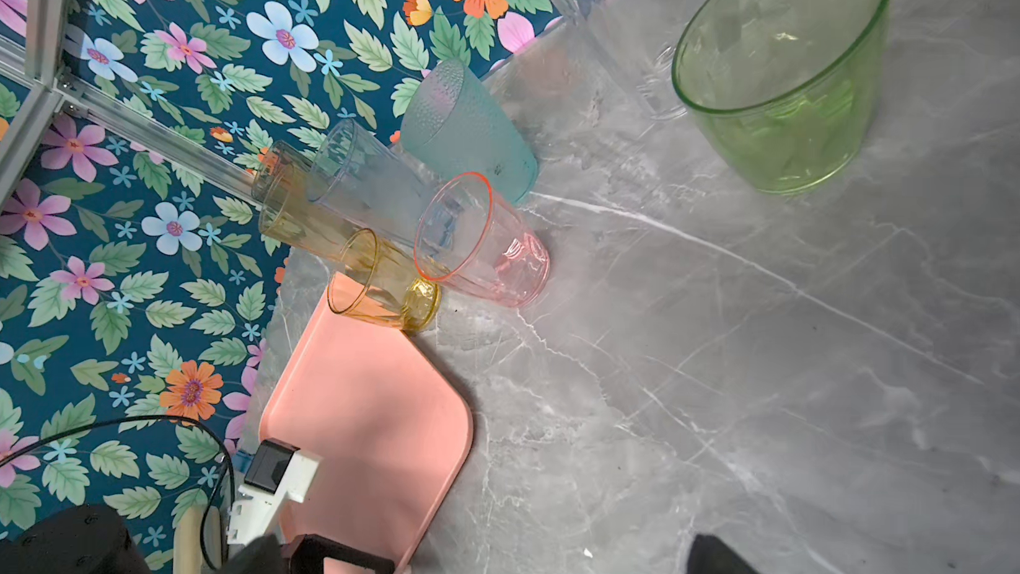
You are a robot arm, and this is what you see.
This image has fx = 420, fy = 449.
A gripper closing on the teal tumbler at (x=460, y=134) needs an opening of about 3 in.
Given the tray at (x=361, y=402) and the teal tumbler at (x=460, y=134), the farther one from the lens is the tray.
